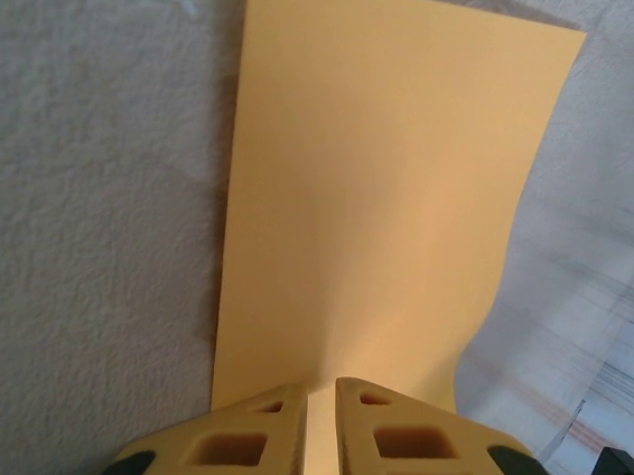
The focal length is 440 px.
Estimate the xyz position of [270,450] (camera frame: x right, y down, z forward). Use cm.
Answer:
(-0.7, 3.1, 6.4)

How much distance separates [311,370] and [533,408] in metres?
0.31

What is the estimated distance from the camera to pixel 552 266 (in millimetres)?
185

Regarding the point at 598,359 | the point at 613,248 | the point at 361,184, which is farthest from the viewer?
the point at 598,359

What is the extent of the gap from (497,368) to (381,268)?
14.0 cm

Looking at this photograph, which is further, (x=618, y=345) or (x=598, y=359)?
(x=618, y=345)

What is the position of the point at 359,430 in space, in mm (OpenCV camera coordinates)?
(7, 31, 69)

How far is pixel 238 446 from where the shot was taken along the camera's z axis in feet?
0.24

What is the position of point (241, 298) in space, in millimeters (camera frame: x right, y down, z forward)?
(-12, 9, 68)

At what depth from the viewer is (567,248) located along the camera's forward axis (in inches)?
7.43

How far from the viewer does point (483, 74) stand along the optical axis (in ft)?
0.28

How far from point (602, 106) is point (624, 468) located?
0.458 ft

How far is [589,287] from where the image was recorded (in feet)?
0.86

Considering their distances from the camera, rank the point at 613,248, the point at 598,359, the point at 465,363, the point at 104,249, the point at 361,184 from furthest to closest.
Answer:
the point at 598,359
the point at 613,248
the point at 465,363
the point at 361,184
the point at 104,249

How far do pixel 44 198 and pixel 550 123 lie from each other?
0.12 m

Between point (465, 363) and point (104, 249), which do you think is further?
point (465, 363)

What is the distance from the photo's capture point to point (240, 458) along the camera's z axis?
0.07 m

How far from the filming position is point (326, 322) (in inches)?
3.38

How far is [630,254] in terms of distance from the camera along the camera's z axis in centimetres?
31.4

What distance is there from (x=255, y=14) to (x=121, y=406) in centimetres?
5.6

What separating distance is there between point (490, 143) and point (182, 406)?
0.08 m

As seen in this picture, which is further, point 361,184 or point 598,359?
point 598,359

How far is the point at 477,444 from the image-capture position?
6.4 cm
